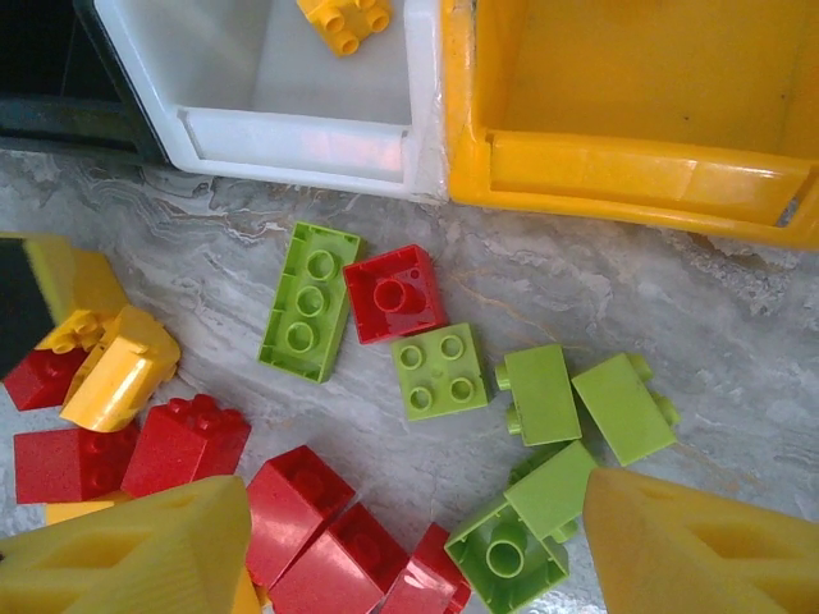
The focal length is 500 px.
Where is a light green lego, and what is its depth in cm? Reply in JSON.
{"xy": [541, 415], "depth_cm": 16.5}
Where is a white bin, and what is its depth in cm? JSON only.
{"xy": [246, 95], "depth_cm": 23.1}
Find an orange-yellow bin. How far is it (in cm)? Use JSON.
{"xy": [669, 114], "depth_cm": 18.6}
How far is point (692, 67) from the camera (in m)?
0.185
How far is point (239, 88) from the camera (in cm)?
22.6
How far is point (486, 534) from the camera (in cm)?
18.6
